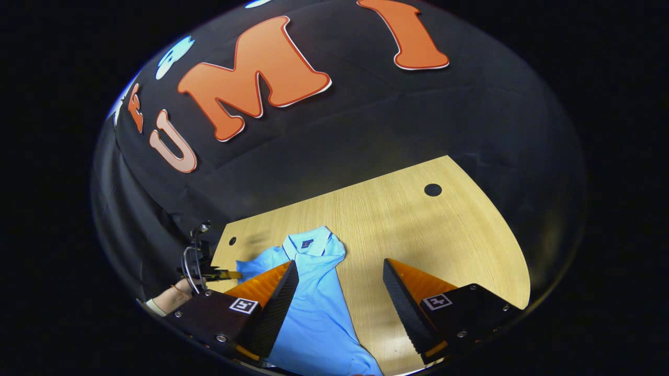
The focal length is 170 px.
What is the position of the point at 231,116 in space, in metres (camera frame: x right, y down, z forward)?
(-0.276, -0.230, 0.339)

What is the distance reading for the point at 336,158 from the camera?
503mm

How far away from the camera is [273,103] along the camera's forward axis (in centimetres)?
33.3

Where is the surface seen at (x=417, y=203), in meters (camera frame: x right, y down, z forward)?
(0.237, 0.036, 0.444)

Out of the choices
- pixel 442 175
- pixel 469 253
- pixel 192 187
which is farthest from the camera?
pixel 192 187

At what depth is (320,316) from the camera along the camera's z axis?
0.29 meters

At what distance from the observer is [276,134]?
41.3 cm

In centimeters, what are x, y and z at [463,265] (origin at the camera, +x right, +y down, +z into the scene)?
(28.2, 18.2, 25.5)

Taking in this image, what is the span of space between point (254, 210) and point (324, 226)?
40.3 centimetres

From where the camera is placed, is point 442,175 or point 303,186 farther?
point 303,186

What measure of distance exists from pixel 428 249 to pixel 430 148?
365 millimetres

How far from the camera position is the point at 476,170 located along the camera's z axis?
0.50 meters

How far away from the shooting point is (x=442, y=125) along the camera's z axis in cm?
38.9

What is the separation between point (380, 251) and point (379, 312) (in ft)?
0.57

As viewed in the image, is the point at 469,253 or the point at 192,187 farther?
the point at 192,187

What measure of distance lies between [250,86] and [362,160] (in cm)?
40.9

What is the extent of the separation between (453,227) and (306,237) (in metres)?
0.43

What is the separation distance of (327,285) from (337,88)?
53.3 centimetres

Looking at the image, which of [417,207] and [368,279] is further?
[417,207]

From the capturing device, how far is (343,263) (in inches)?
15.64

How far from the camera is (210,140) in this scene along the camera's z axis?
0.39 m

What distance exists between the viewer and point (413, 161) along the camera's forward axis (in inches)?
20.91

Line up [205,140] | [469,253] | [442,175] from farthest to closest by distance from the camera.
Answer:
[442,175], [205,140], [469,253]
